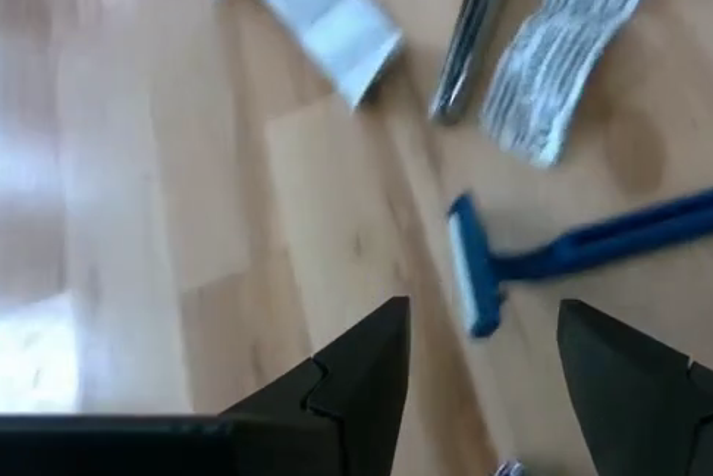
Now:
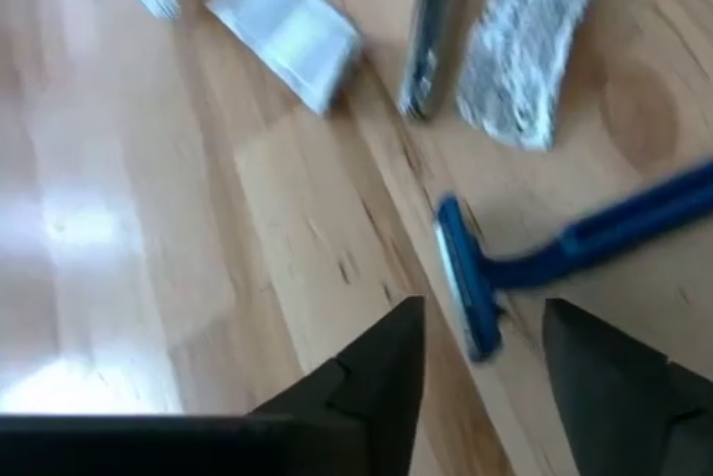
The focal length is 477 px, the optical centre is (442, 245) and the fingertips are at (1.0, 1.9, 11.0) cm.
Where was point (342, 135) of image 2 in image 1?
[371, 127]
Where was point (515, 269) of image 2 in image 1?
[515, 265]
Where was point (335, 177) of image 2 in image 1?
[360, 163]
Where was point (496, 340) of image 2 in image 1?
[494, 321]
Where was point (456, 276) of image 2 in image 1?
[466, 264]
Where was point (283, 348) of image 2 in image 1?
[293, 308]
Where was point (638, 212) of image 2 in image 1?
[627, 230]
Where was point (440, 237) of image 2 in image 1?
[454, 229]
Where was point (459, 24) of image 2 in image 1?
[492, 40]
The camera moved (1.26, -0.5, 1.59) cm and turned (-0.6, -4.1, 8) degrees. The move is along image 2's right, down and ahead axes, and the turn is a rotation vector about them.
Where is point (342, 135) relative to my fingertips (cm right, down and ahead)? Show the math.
In image 1: (371, 127)
Lens distortion: small
With the camera's turn undone = (371, 127) rotated by (0.6, 4.1, -8) degrees = (389, 131)
Parallax in x = 389 − 342 = 47 px
Pixels from centre = 389 − 442 = -53 px
Depth = (focal length × move right − pixels from centre × move ahead) ÷ parallax = (477 × 1.26 − (-53) × 1.59) ÷ 47 = (601.02 − (-84.27)) ÷ 47 = 685.29 ÷ 47 = 14.6 cm
Right of the camera = (x − centre x) × depth ÷ focal length = (342 − 442) × 14.6 ÷ 477 = -3.1 cm
Down from the camera = (y − centre y) × depth ÷ focal length = (135 − 245) × 14.6 ÷ 477 = -3.4 cm
Offset = (right, down, depth) − fingertips = (-3.1, -3.4, 14.6) − (1.0, 1.9, 11.0) = (-4.1, -5.3, 3.6) cm
Between the fingers? no
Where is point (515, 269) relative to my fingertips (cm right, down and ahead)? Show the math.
In image 1: (515, 265)
Lens distortion: small
With the camera's turn undone = (515, 265) rotated by (0.6, 4.1, -8) degrees = (552, 247)
Parallax in x = 552 − 515 = 37 px
Pixels from centre = 552 − 442 = 110 px
Depth = (focal length × move right − pixels from centre × move ahead) ÷ parallax = (477 × 1.26 − 110 × 1.59) ÷ 37 = (601.02 − 174.9) ÷ 37 = 426.12 ÷ 37 = 11.5 cm
Right of the camera = (x − centre x) × depth ÷ focal length = (515 − 442) × 11.5 ÷ 477 = 1.8 cm
Down from the camera = (y − centre y) × depth ÷ focal length = (269 − 245) × 11.5 ÷ 477 = 0.6 cm
Offset = (right, down, depth) − fingertips = (1.8, 0.6, 11.5) − (1.0, 1.9, 11.0) = (0.8, -1.3, 0.5) cm
Between the fingers? maybe
